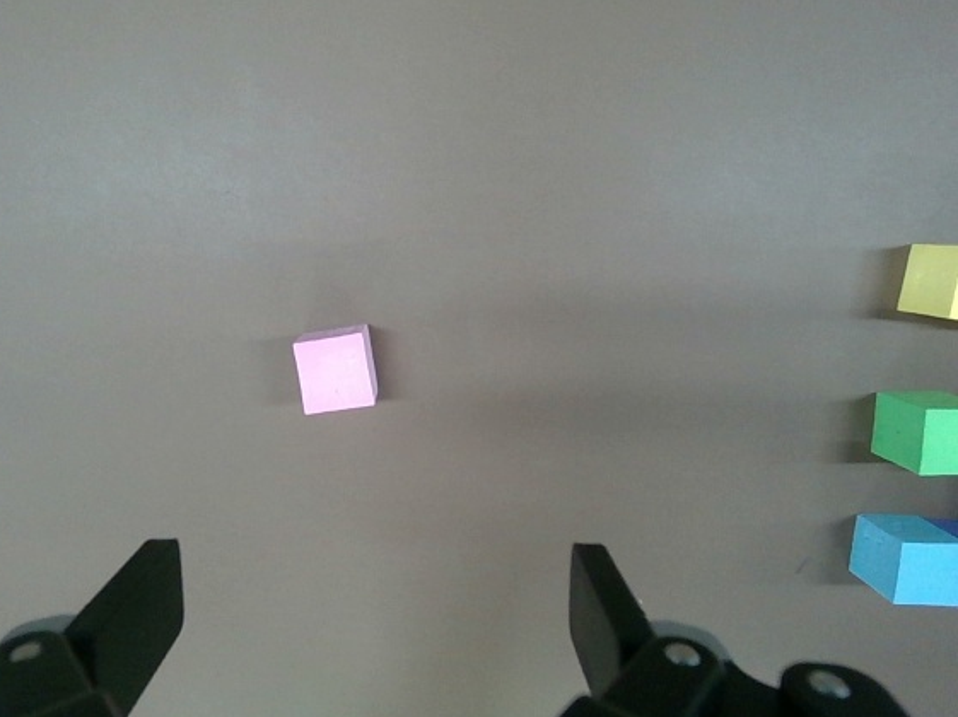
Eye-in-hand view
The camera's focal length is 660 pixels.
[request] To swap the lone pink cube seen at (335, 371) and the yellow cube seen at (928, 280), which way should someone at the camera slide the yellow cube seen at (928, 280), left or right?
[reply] left
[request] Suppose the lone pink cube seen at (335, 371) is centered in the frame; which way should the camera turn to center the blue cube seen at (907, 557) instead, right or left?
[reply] right
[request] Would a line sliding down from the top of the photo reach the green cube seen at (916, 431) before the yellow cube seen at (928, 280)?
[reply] no
